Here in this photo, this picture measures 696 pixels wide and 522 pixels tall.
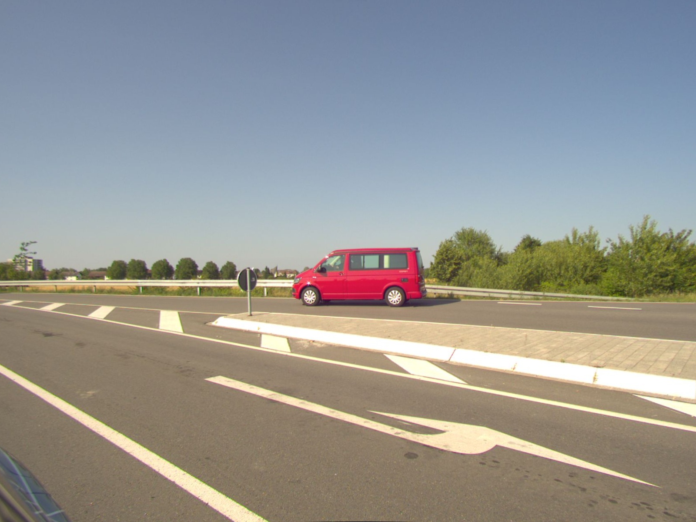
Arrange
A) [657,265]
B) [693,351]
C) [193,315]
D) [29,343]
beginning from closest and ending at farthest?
[693,351] → [29,343] → [193,315] → [657,265]

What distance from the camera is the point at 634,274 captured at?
29.0 m

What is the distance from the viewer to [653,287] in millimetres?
27734

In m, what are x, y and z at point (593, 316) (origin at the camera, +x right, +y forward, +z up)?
(6.67, 11.56, -1.48)

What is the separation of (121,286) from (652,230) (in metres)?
33.0

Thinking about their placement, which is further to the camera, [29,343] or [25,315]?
[25,315]

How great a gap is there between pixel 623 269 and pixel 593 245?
6.31m

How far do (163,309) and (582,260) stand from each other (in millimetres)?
28932

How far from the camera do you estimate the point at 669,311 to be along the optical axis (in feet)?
41.4

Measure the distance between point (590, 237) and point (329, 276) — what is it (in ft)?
99.6

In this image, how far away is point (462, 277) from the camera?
126ft

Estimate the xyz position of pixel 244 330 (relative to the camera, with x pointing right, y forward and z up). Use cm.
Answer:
(-243, 1030, -159)

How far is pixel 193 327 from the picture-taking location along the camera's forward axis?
35.8ft

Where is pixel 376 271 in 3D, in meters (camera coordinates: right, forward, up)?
(0.97, 14.59, -0.35)

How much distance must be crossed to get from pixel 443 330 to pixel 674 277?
2951 centimetres

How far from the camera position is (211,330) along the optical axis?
1024 cm

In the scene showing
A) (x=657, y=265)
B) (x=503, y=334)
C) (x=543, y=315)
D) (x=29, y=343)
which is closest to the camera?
(x=503, y=334)

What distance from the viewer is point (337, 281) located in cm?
1489

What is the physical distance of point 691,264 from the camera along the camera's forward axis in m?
31.0

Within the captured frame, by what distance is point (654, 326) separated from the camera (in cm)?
978

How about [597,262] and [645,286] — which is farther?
[597,262]

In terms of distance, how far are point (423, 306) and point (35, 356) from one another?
1034 centimetres

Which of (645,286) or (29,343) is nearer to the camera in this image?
(29,343)
